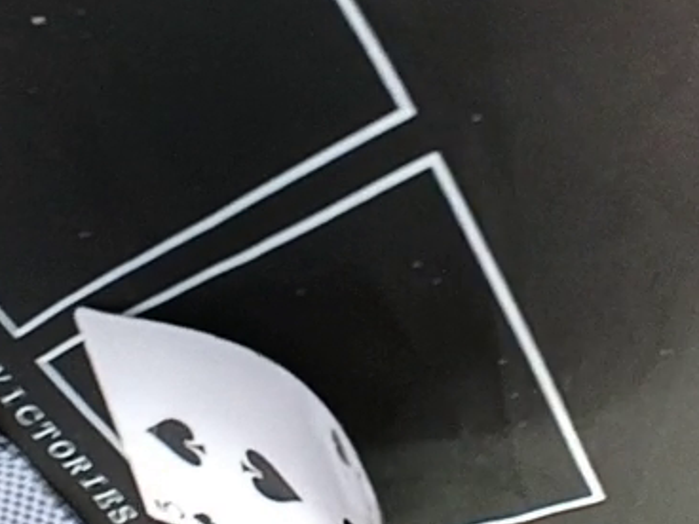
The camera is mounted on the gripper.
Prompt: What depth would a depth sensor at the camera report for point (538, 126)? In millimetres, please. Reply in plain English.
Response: Seen from the camera, point (538, 126) lies at a depth of 85mm.

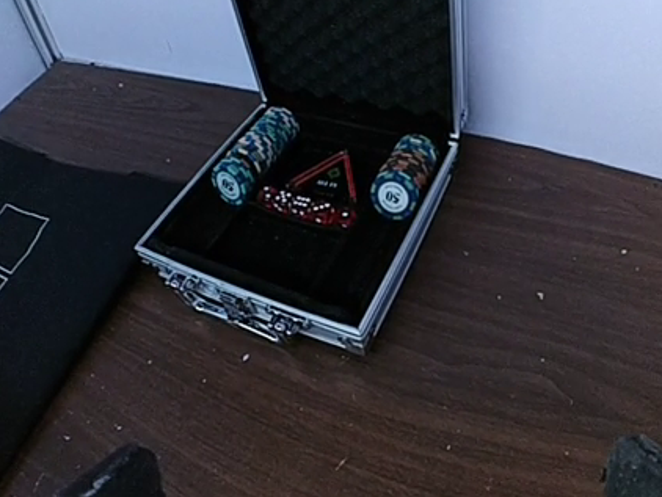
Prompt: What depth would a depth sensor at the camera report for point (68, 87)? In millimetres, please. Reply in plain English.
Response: Seen from the camera, point (68, 87) lies at a depth of 691mm.

